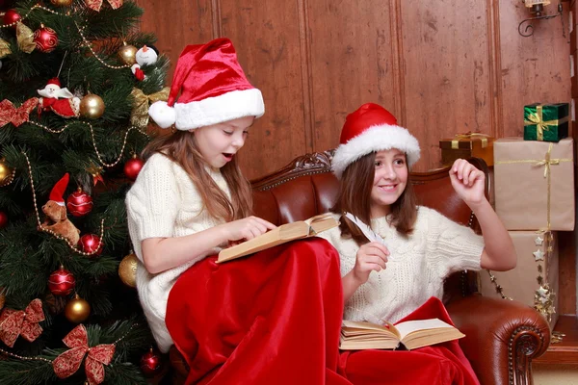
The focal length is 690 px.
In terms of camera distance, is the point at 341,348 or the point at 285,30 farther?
the point at 285,30

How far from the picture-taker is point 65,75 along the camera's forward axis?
83.1 inches

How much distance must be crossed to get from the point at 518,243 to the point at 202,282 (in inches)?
54.9

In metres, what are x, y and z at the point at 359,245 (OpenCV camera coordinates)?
(0.21, 0.16, 2.05)

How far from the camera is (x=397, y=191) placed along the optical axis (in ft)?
6.66

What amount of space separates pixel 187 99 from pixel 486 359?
1043mm

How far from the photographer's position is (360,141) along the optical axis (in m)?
2.03

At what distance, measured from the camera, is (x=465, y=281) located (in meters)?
2.20

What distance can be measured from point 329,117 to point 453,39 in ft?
2.01

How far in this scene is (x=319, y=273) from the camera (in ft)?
5.16

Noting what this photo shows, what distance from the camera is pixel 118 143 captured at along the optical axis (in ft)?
7.00

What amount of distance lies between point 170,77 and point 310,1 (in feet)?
2.37

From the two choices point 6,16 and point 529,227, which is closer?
point 6,16

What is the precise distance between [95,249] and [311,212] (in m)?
0.75

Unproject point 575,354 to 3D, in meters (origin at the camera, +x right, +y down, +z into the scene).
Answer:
(1.09, 0.62, 2.64)

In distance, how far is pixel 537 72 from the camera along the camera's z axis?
9.23 ft

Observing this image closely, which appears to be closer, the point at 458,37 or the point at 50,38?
the point at 50,38

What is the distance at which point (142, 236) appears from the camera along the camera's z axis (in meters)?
1.76

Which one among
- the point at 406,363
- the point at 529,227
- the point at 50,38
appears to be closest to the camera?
the point at 406,363

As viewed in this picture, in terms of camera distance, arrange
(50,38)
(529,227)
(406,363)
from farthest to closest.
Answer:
(529,227) > (50,38) > (406,363)

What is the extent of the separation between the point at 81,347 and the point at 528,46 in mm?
2049

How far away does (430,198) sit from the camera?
2.32m

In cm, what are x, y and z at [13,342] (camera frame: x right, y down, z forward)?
(-81, 44, 204)
